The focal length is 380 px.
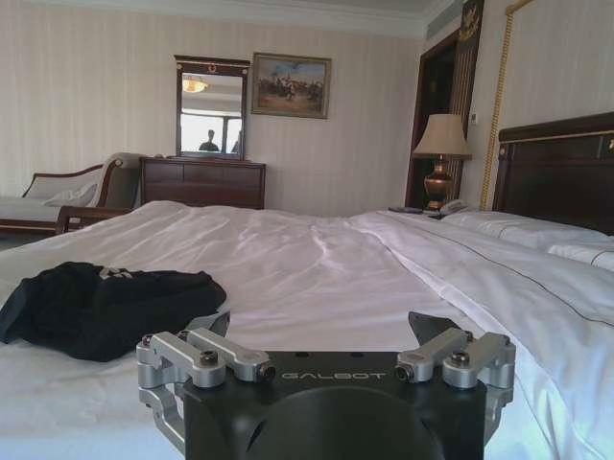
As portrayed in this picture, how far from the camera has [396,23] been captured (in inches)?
150.49

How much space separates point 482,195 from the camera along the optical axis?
8.617ft

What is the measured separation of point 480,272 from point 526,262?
0.161 meters

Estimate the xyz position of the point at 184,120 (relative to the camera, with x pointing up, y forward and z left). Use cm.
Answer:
(113.9, 375.8, 118.4)

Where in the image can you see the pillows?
(566, 240)

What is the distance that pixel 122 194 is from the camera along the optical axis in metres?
3.406

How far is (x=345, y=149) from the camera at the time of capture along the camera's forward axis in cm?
399.0

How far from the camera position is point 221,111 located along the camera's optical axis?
3.782 m

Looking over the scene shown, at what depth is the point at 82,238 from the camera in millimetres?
1075

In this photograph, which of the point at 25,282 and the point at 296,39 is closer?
the point at 25,282

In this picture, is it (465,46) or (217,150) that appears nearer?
(465,46)

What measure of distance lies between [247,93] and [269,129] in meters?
0.414

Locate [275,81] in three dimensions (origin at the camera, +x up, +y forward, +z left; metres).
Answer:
(1.539, 3.796, 0.271)

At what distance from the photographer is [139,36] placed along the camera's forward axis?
3619 millimetres

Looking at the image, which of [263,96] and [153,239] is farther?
[263,96]

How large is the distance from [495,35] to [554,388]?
2784mm

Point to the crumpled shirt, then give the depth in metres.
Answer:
[106, 307], 0.567 metres

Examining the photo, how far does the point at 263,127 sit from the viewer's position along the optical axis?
3874mm

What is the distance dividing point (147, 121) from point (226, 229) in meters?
2.886
